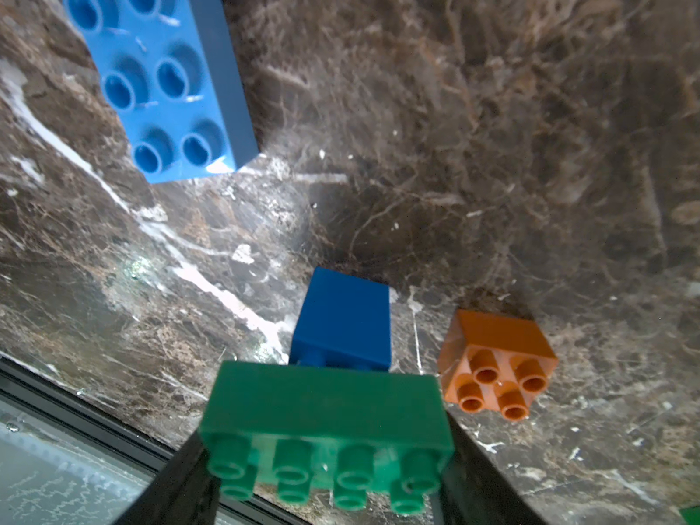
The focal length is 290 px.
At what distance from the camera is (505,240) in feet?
0.358

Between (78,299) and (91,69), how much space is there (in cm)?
11.3

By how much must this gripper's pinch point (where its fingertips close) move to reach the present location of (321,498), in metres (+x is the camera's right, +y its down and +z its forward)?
(-0.016, 0.124, 0.136)

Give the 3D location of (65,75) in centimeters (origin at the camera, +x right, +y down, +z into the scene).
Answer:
(-9.7, -5.9, 9.2)

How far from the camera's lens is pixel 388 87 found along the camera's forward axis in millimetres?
88

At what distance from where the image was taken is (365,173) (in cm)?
10.1

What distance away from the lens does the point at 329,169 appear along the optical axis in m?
0.101

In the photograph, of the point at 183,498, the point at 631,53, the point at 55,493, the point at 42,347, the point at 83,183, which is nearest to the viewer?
the point at 183,498

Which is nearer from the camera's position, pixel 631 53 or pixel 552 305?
pixel 631 53

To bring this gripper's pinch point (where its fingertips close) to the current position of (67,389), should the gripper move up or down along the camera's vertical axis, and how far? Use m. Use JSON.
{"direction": "down", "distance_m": 0.035}

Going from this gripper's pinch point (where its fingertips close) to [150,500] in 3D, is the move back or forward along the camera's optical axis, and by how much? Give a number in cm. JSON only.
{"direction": "back", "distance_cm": 3.8}

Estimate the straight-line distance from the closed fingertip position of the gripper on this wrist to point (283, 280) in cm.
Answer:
5.8

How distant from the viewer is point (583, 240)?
0.107 m

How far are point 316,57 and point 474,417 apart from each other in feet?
0.555

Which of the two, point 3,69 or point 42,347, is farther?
point 42,347

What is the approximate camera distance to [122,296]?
0.142 metres

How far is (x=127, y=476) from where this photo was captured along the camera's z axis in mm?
246

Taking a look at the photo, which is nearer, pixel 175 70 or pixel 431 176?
pixel 175 70

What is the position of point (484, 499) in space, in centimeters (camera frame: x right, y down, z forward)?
(2.7, 4.5, 6.2)

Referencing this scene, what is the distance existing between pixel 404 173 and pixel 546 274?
64mm

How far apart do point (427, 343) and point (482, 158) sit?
77 millimetres

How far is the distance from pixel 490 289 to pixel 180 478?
0.374 feet

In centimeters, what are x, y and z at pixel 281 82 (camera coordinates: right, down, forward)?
(-2.1, -5.2, 8.9)

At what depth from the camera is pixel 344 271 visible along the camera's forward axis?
0.400 feet

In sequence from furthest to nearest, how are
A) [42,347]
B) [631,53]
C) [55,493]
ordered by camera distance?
[55,493] → [42,347] → [631,53]

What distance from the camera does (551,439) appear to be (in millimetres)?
163

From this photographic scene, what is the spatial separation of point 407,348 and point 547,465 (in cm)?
11.4
